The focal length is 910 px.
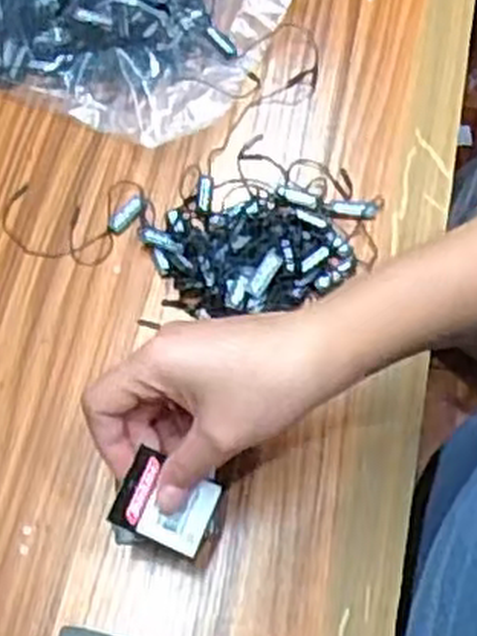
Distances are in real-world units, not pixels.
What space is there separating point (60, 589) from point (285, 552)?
0.374 ft

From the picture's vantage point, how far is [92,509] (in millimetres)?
484

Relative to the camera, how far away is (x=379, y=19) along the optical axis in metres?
0.615

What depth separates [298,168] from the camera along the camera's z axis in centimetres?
56.4

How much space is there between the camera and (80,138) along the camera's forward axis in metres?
0.571

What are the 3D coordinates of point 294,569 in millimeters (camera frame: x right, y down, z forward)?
(28, 124, 477)

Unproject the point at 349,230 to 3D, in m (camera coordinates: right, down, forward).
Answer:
(0.067, -0.054, 0.546)

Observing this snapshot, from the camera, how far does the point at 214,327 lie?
41.9 cm

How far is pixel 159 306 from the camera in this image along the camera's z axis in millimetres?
533

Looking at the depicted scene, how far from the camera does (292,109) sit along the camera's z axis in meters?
0.582

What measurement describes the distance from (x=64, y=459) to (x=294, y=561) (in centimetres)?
13.1

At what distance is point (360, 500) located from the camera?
0.491 meters

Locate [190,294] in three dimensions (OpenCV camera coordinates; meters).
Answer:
(-0.028, -0.015, 0.526)

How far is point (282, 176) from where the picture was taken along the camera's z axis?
0.561 m
